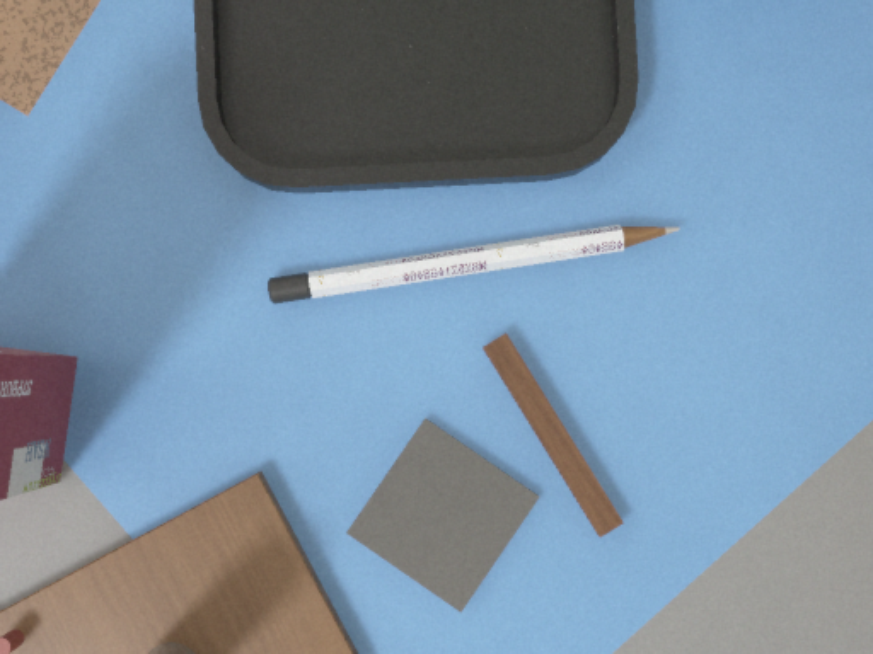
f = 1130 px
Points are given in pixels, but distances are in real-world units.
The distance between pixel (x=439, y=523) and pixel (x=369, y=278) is 0.086 meters.
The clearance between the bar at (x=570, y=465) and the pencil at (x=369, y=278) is 0.022 meters.
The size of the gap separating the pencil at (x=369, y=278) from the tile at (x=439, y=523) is 0.046 meters.
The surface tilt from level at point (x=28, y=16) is 47 deg.
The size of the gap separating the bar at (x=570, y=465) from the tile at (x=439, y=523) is 0.010 meters.
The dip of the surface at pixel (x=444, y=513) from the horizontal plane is 0 deg.
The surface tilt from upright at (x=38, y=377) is 0 deg.
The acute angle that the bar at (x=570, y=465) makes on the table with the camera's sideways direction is 58 deg.
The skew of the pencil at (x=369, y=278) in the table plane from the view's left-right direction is 9 deg.
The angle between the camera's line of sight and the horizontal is 88 deg.
